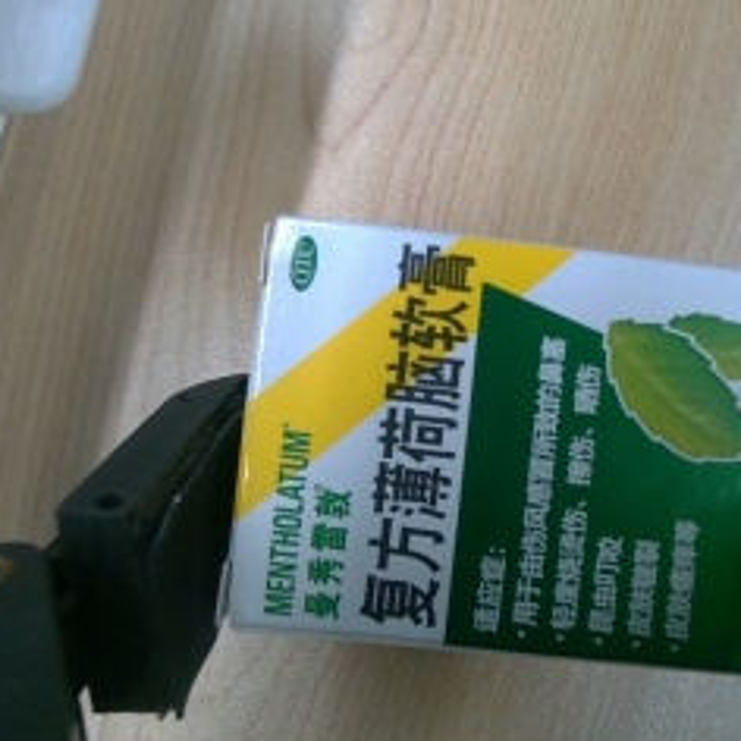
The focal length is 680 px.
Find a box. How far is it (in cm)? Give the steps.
Pixel: (516, 456)
Endpoints: (497, 648), (541, 245)
Apparent size = √((541 − 497)² + (648 − 245)²) = 405 px
Real size ≈ 4.5 cm
Depth = focal length × real size / apparent size = 680 × 4.5 / 405 = 7.6 cm
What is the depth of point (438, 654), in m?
0.115
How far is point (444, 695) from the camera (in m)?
0.115
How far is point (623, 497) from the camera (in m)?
0.075
